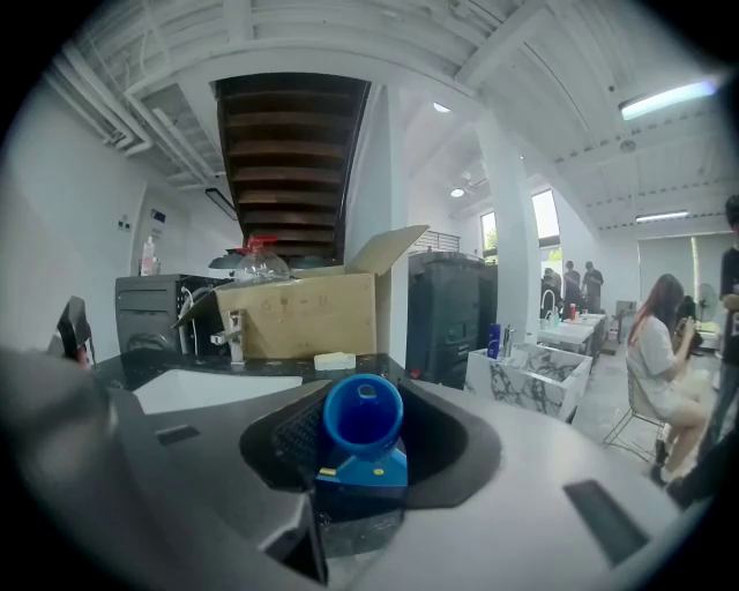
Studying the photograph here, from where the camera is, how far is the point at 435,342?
988mm

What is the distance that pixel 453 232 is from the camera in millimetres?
6227

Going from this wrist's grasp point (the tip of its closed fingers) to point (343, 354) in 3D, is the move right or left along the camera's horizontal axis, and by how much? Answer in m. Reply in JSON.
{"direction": "left", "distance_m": 0.079}

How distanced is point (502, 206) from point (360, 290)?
125.1 centimetres

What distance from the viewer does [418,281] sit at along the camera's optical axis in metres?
1.06

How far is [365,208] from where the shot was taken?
4.495 ft

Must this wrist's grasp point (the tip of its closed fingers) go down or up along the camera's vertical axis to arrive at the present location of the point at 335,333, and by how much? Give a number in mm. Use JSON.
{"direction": "down", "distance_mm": 75}

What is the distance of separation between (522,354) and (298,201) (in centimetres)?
235.6

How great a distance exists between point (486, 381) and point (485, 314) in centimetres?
70.5

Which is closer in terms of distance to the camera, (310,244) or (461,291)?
(461,291)

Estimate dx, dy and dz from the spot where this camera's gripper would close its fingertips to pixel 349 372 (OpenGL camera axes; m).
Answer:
(-0.055, -0.168, -0.365)

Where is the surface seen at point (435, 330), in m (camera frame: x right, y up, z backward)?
(0.384, -0.213, -0.991)

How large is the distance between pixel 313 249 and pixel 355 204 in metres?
0.96

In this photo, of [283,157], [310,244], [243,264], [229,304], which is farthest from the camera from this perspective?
[310,244]

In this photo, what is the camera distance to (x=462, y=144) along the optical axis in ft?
8.52

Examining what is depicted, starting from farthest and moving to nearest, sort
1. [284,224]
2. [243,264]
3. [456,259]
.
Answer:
[284,224], [456,259], [243,264]

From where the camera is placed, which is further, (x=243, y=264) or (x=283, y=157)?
(x=283, y=157)

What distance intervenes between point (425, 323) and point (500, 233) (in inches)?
34.04

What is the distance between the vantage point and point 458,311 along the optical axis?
103.9 centimetres

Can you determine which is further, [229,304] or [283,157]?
[283,157]

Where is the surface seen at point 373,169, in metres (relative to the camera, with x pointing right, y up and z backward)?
(0.020, 0.963, -1.173)

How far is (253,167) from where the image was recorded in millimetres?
1362

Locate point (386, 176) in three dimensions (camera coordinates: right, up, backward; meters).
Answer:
(0.090, 0.701, -0.916)

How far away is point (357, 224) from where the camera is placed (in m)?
1.69

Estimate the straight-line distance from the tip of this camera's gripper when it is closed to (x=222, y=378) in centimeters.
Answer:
49.5

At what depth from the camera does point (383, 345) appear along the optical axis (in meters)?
0.86

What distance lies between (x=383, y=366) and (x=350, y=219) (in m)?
1.95
